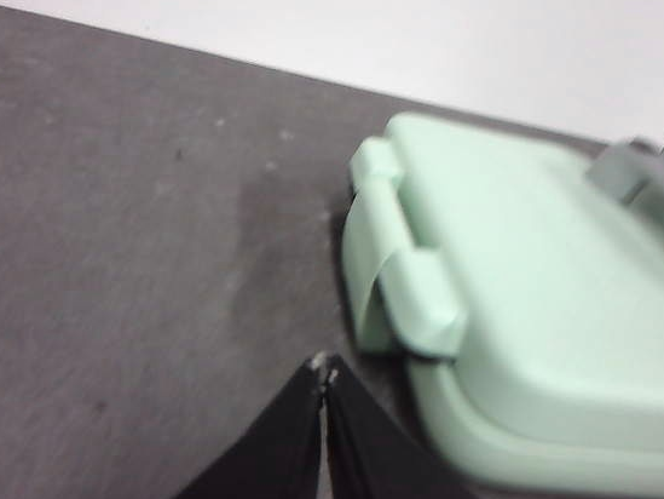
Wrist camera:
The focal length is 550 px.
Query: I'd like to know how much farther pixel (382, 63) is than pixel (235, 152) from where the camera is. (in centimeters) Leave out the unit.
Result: 22.2
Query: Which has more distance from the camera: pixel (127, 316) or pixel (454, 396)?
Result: pixel (127, 316)
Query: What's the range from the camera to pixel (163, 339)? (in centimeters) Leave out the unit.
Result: 28.1
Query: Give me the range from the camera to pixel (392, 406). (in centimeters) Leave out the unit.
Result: 28.9
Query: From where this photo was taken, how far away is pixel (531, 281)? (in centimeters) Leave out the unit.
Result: 25.4
